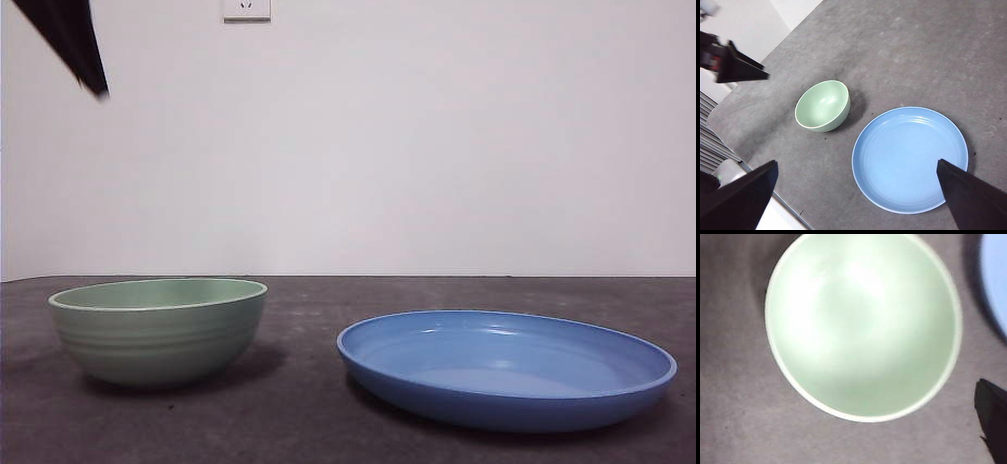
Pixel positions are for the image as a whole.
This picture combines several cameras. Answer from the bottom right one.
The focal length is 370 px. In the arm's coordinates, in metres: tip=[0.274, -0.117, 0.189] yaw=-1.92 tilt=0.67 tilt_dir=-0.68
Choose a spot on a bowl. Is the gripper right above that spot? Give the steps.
Bowl: at (864, 319)
Spot straight below the gripper: (784, 400)
Error right in the picture ≈ 0.060 m
Error up in the picture ≈ 0.063 m
Picture right, in the arm's axes = (cos(yaw), sin(yaw)) = (cos(-1.92), sin(-1.92)) = (-0.342, -0.940)
Picture up, in the arm's axes = (-sin(yaw), cos(yaw)) = (0.940, -0.342)
Move = error right × picture right + error up × picture up = 0.060 × (-0.342, -0.940) + 0.063 × (0.940, -0.342) = (0.039, -0.078) m
New position = tip + move = (0.274, -0.117) + (0.039, -0.078) = (0.313, -0.195) m
Length of the move = √(0.039² + (-0.078)²) = 0.087 m
Lined up (within 0.02 m)? 0.087 ≥ 0.02, so no
